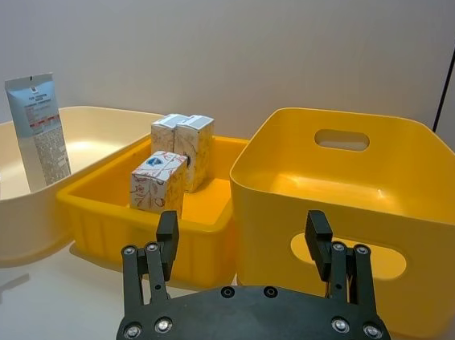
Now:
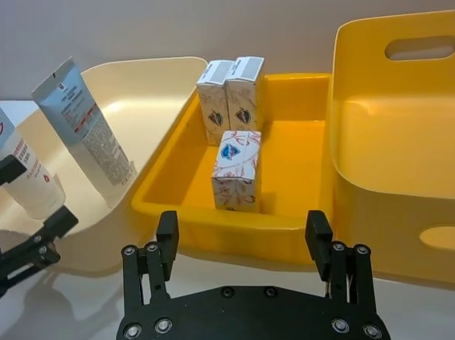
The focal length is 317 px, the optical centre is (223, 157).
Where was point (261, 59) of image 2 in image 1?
[211, 119]
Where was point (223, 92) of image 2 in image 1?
[172, 135]
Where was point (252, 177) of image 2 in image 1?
[165, 179]
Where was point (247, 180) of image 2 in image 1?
[159, 181]
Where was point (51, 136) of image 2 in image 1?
[9, 150]
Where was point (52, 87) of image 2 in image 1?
[26, 85]
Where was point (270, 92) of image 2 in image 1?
[215, 150]
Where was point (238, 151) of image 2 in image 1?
[161, 163]
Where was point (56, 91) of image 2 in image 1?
[27, 90]
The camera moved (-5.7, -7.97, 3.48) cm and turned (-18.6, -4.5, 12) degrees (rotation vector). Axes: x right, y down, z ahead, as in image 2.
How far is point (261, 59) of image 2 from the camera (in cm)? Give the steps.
Same point in image 1: (211, 119)
Lens distortion: small
With the camera's turn undone = (211, 119) rotated by (18.6, 4.5, -12) degrees = (216, 8)
Parallax in y = 8 - 59 = -51 px
Pixels from centre = 8 - 157 = -149 px
Depth = (focal length * move down - pixels from centre * move ahead) / parallax = (317 * (-7.97) - (-149) * 3.48) / (-51) = (-2526.49 - (-518.52)) / (-51) = -2007.97 / (-51) = 39.4 cm
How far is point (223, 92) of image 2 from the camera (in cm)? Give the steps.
Same point in image 1: (172, 135)
Lens distortion: small
With the camera's turn undone = (172, 135) rotated by (18.6, 4.5, -12) degrees = (180, 36)
Parallax in y = 36 - 92 = -56 px
Pixels from centre = 36 - 157 = -121 px
Depth = (focal length * move down - pixels from centre * move ahead) / parallax = (317 * (-7.97) - (-121) * 3.48) / (-56) = (-2526.49 - (-421.08)) / (-56) = -2105.41 / (-56) = 37.6 cm
